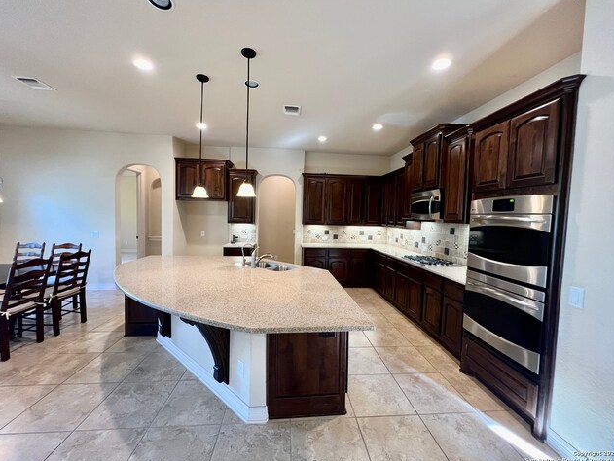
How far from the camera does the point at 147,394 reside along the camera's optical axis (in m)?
2.13

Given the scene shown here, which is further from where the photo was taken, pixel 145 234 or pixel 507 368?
pixel 145 234

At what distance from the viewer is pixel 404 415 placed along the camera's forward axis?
1982 mm

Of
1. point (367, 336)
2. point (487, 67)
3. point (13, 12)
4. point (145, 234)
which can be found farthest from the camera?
point (145, 234)

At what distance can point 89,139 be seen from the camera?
471 cm

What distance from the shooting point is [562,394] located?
1648 mm

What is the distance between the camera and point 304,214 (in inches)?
217

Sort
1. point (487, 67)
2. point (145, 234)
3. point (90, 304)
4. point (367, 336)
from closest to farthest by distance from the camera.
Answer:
point (487, 67)
point (367, 336)
point (90, 304)
point (145, 234)

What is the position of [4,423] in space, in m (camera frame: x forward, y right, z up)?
(1.81, -2.11, -1.35)

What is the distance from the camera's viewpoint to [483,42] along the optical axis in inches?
81.1

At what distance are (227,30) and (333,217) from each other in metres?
3.92

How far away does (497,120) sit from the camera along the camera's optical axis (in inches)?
86.1

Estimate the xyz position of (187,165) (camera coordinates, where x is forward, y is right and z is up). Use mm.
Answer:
(4981, -2295, 1238)

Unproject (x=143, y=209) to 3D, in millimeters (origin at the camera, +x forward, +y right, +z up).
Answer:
(6605, -4156, 528)

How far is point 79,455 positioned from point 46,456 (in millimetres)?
190

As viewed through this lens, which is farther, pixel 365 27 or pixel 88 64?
pixel 88 64

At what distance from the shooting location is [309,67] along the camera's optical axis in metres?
2.49

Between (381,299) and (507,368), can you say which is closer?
(507,368)

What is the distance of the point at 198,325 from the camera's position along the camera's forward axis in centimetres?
192

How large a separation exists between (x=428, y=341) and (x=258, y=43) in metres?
3.63

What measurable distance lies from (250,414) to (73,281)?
316 cm

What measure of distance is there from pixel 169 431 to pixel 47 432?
0.81 metres

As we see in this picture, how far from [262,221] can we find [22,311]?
16.2 feet
